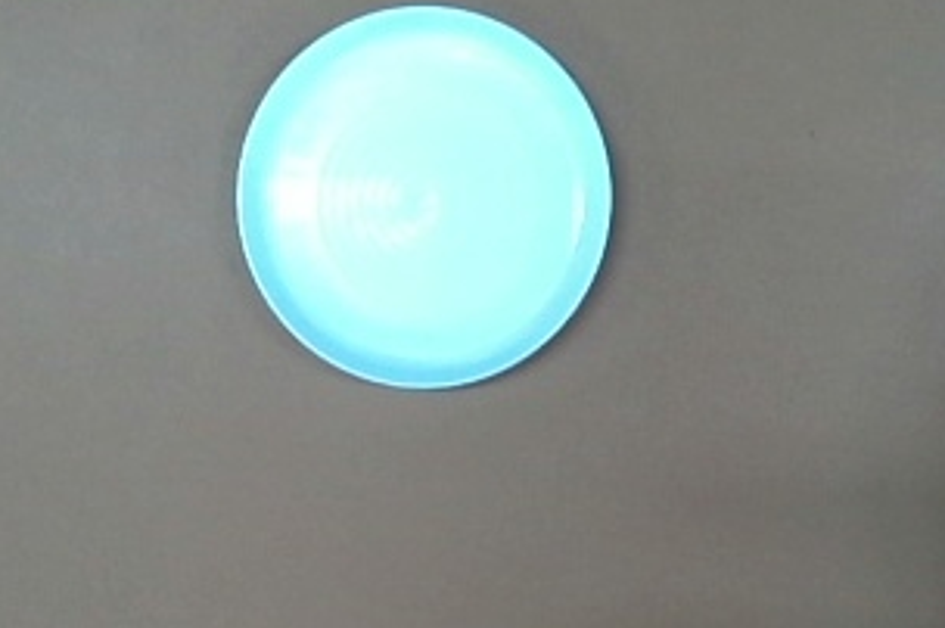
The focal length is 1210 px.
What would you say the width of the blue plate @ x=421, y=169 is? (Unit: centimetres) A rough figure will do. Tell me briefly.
The width of the blue plate @ x=421, y=169 is 18 centimetres.
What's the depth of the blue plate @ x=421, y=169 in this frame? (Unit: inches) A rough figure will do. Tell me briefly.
Measured from the camera, the blue plate @ x=421, y=169 is 24 inches away.
